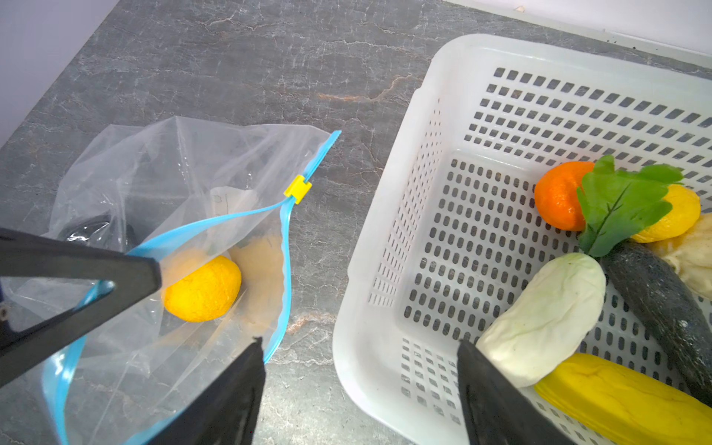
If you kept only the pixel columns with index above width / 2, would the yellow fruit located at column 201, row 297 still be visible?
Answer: No.
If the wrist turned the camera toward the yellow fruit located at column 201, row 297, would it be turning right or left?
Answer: Left.
